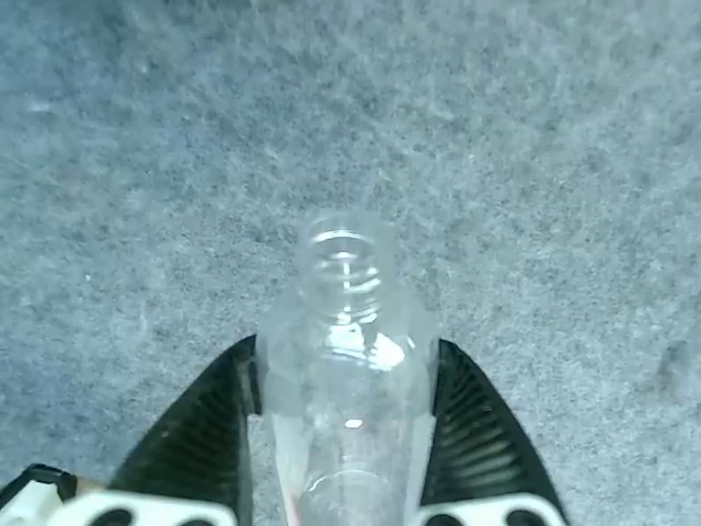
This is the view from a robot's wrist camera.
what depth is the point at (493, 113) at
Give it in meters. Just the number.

0.165

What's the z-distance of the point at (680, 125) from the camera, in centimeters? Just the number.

17.2

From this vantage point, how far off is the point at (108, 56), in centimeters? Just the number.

15.1

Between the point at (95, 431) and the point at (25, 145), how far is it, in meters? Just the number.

0.105

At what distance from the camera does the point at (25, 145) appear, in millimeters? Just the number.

157

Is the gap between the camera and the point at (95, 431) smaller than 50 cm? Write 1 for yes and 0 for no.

1

